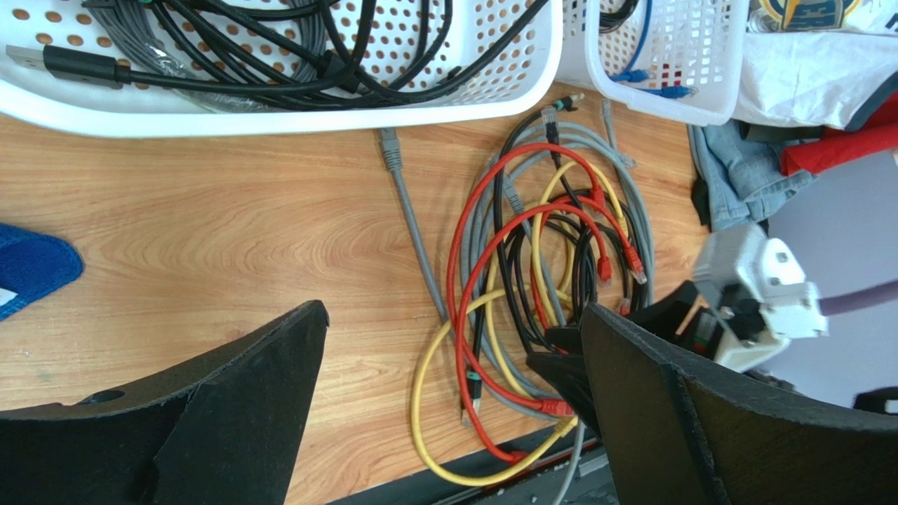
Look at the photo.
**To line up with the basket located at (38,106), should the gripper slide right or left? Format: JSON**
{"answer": "left"}

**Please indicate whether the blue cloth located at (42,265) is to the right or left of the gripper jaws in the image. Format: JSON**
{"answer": "left"}

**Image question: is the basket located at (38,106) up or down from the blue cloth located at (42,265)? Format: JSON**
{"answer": "up"}

